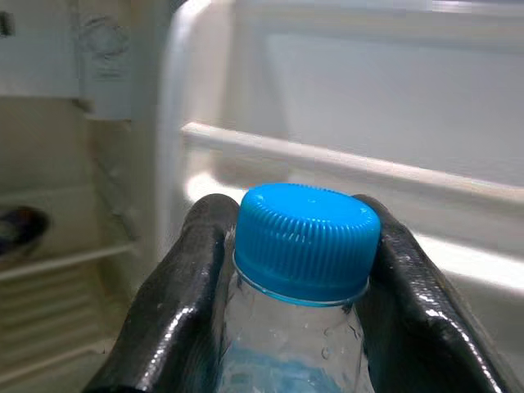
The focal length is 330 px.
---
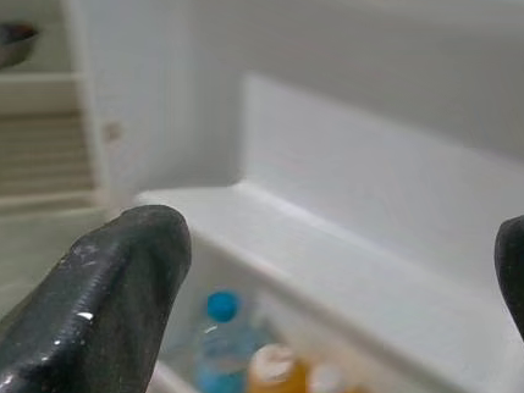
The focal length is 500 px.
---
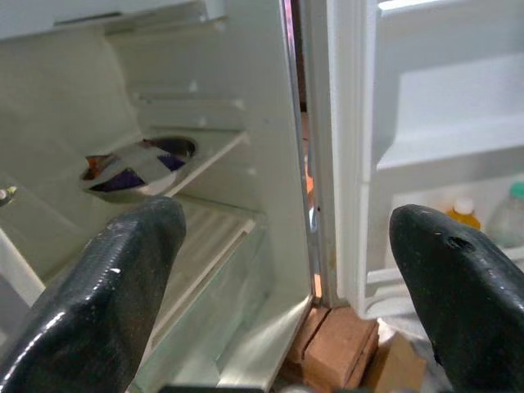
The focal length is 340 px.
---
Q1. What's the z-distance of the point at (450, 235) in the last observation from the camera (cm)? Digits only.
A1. 7.2

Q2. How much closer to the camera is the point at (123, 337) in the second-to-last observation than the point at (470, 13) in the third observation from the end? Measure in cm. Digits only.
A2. 11.3

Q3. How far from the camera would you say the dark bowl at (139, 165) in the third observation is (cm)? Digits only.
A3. 44.7

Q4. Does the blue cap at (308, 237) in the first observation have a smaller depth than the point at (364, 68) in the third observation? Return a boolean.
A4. true

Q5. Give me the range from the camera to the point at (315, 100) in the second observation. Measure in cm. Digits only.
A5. 34.2

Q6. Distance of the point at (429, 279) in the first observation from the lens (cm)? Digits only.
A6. 6.1

